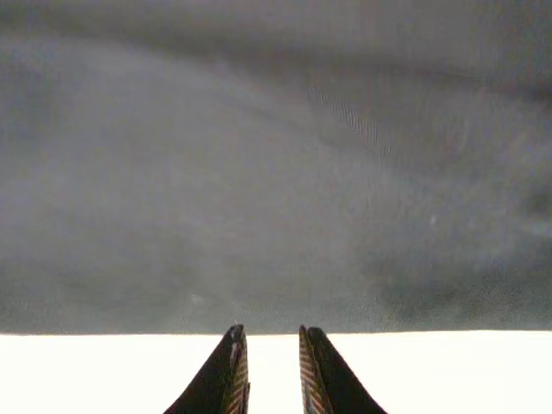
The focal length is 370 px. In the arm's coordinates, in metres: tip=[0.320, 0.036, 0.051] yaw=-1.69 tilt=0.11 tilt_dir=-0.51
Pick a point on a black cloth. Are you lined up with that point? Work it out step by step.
Black cloth: at (347, 166)
Going straight down, the gripper lands at: (276, 240)
Error right in the image ≈ 0.027 m
Error up in the image ≈ 0.031 m
Image right, in the arm's axes = (cos(yaw), sin(yaw)) = (cos(-1.69), sin(-1.69)) = (-0.119, -0.993)
Image up, in the arm's axes = (-sin(yaw), cos(yaw)) = (0.993, -0.119)
Move = error right × image right + error up × image up = 0.027 × (-0.119, -0.993) + 0.031 × (0.993, -0.119) = (0.028, -0.030) m
Target = tip + move = (0.320, 0.036) + (0.028, -0.030) = (0.348, 0.006) m
Distance to move = √(0.028² + (-0.030)²) = 0.041 m
Lined up (within 0.02 m)? 0.041 ≥ 0.02, so no
